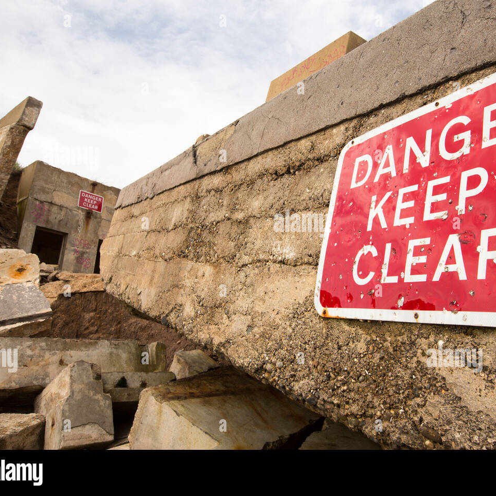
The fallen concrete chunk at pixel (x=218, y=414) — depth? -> About 2.64 m
